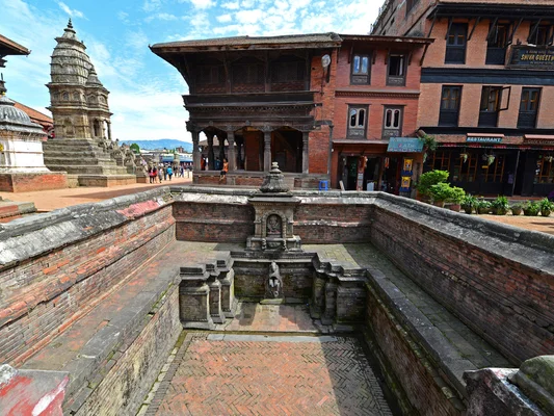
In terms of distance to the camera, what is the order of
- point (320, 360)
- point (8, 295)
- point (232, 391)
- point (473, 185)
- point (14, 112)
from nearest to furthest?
point (8, 295), point (232, 391), point (320, 360), point (14, 112), point (473, 185)

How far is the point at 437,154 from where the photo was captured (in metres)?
17.2

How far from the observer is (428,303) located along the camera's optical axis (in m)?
5.43

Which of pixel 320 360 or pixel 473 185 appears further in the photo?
pixel 473 185

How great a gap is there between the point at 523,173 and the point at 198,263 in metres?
21.0

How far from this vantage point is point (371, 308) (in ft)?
21.3

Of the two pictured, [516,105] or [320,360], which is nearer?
[320,360]

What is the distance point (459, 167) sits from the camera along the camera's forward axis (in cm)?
1742

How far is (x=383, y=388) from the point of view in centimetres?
514

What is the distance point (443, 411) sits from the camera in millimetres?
3617

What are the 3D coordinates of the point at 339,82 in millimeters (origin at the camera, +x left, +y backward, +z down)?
(-3813, -16240, -7679)

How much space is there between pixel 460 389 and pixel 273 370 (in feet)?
11.1

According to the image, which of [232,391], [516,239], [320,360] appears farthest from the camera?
[320,360]

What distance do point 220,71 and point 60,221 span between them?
1447 cm

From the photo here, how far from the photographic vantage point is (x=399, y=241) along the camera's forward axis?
7.35 meters

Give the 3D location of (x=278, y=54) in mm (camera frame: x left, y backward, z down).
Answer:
(-53, -15091, -8746)

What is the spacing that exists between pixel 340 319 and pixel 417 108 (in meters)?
14.8

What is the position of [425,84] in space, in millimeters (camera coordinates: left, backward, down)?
(-9062, -16211, -7522)

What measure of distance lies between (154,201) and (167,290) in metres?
3.17

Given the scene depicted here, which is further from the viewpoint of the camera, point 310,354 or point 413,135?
point 413,135

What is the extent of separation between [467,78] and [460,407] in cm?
1883

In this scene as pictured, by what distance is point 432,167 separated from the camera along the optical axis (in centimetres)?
1720

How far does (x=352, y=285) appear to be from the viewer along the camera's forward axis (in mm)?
6924
